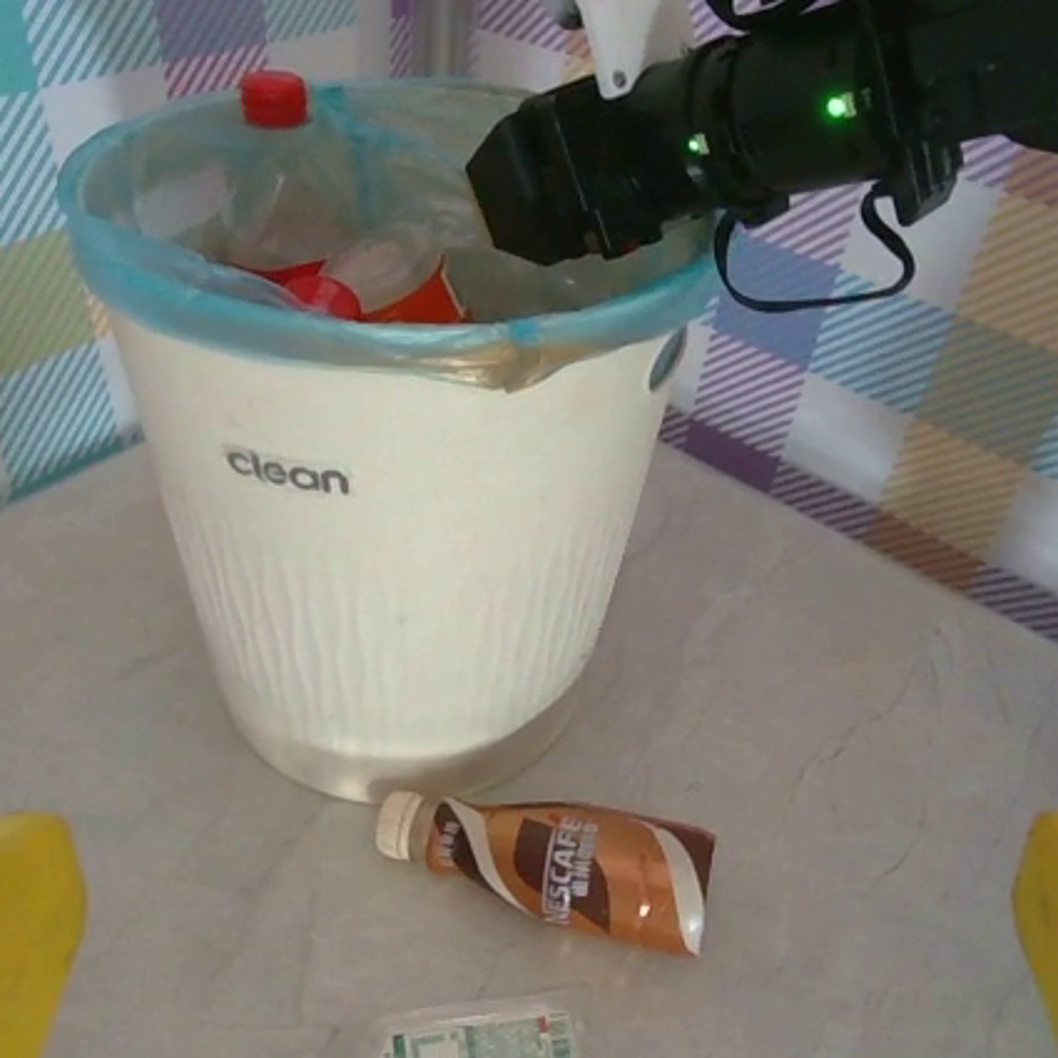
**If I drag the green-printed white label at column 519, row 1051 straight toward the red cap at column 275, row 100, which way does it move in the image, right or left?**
Left.

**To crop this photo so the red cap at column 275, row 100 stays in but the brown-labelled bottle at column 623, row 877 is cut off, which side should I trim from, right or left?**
Right.

